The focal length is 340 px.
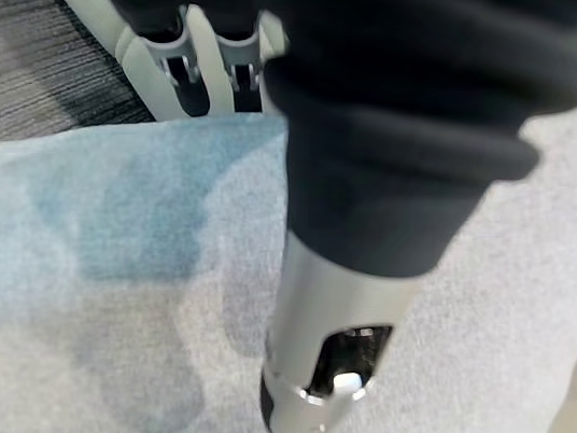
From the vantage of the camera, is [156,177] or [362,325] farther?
[156,177]

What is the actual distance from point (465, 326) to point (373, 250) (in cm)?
11.1

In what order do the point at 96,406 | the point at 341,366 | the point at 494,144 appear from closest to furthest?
the point at 494,144 < the point at 341,366 < the point at 96,406

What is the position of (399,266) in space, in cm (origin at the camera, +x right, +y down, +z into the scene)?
(2.2, 1.0, 6.6)

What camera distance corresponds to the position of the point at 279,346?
81 mm

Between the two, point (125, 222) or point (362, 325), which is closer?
point (362, 325)

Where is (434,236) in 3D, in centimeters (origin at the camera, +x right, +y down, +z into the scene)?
(2.8, 0.4, 6.5)

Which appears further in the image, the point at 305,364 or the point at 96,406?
the point at 96,406

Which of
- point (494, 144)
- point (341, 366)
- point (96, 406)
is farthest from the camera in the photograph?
point (96, 406)

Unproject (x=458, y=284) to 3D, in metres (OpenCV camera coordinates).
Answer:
(0.076, 0.031, 0.152)

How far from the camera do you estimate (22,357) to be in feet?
0.438

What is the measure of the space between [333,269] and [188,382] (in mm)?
98

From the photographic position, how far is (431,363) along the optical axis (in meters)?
0.142

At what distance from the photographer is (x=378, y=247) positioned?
6.3 centimetres

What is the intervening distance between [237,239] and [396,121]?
10.0 centimetres

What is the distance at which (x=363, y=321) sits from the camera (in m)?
0.071

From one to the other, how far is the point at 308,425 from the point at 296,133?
0.247ft

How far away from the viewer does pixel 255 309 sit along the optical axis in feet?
0.460

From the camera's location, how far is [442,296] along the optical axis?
0.497 feet

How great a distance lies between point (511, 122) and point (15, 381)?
0.597 feet

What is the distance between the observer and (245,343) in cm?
13.7

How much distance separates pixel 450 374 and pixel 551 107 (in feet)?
0.402

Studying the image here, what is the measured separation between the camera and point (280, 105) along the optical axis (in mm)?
61
